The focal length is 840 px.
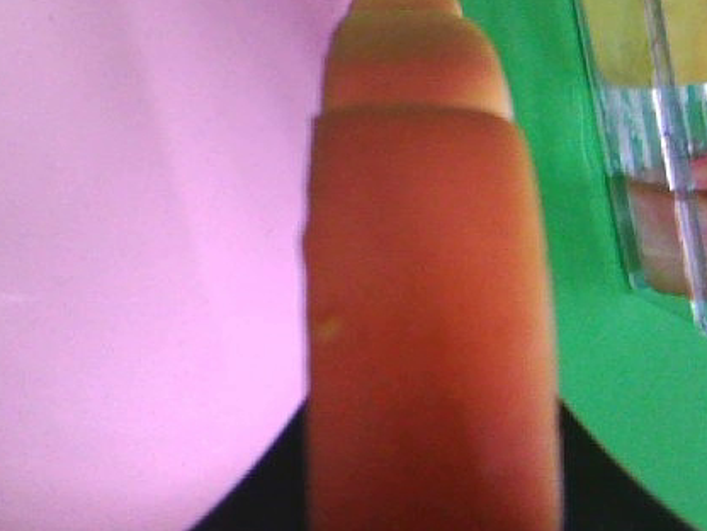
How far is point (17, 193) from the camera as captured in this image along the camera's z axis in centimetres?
25.0

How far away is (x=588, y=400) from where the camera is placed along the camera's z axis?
0.347 meters

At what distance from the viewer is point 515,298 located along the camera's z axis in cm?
6.5

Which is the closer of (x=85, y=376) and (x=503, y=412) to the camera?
(x=503, y=412)

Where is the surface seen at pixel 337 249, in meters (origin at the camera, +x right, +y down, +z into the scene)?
(-0.001, -0.001, 0.065)

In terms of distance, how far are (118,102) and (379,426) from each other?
0.709 ft

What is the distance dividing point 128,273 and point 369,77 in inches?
8.02

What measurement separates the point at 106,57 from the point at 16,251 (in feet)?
0.203

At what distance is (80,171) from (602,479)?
0.679ft

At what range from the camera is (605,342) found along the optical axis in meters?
0.346

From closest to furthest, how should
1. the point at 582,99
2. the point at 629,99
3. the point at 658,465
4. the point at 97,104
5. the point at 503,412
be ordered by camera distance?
the point at 503,412 < the point at 97,104 < the point at 629,99 < the point at 582,99 < the point at 658,465

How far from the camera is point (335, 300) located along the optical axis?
0.064 m

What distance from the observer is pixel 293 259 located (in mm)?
285

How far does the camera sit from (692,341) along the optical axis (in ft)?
1.194

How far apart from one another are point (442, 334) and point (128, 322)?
0.220m

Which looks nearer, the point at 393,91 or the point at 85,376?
the point at 393,91

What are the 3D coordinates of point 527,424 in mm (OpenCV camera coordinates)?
(13, 12, 64)

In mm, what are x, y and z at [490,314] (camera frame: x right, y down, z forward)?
(10, 4, 63)

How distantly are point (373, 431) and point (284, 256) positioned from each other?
22.3 cm

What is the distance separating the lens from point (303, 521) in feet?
0.261

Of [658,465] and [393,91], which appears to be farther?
[658,465]

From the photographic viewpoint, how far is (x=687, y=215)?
0.942ft

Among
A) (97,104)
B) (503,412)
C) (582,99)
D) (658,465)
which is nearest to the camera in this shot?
(503,412)
